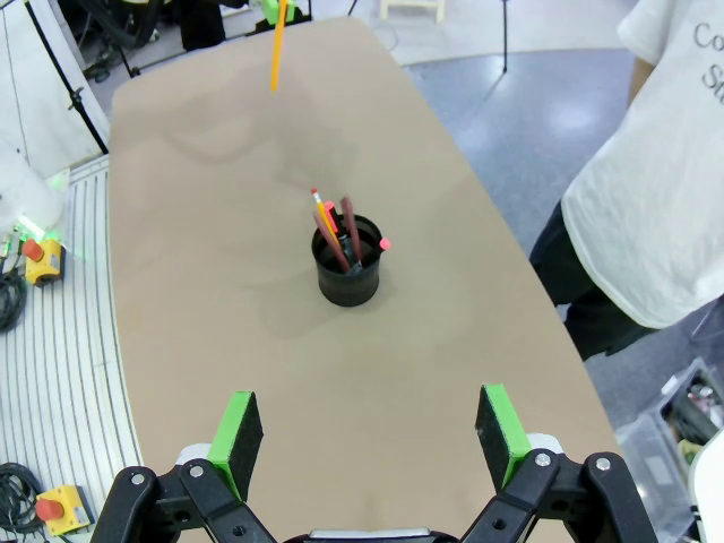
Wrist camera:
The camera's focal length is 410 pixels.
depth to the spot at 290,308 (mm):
541
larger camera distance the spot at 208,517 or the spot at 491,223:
spot at 491,223
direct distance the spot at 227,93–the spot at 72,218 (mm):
456
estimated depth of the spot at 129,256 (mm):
573
